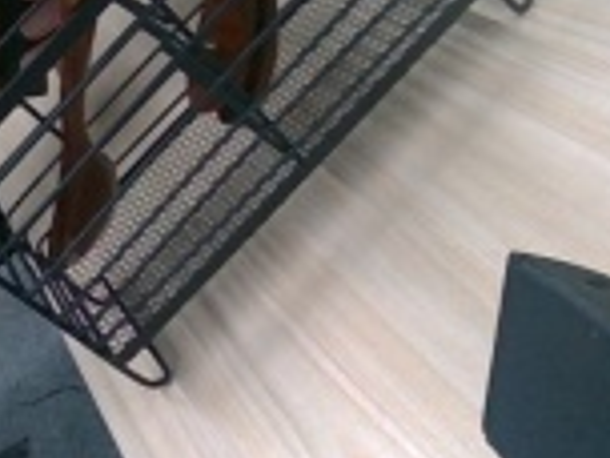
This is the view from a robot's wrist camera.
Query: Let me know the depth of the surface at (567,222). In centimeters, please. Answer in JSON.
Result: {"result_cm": 27.9}
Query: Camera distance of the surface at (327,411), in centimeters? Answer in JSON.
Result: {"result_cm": 28.6}
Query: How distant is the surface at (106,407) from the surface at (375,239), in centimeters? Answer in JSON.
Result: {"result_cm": 12.6}
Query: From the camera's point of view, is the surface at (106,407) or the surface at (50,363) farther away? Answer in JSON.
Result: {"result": "surface at (50,363)"}
